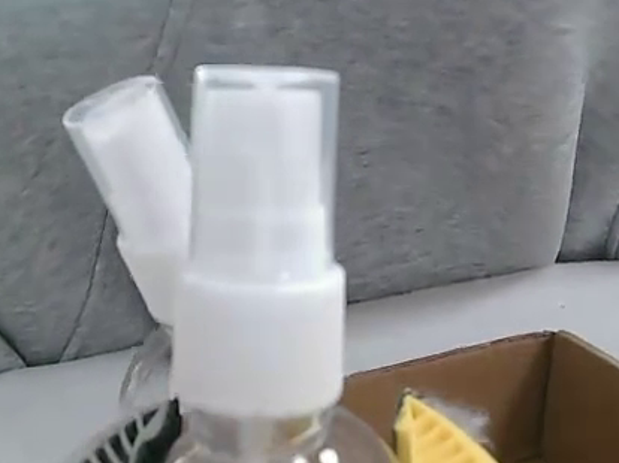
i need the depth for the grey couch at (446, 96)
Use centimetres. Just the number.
35.9

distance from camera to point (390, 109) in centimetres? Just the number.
35.7

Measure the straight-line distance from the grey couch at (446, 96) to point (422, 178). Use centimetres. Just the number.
4.7

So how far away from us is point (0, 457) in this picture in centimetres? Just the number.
30.3

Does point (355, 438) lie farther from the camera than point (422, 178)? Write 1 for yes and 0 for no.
0

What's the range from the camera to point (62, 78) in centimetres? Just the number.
29.4

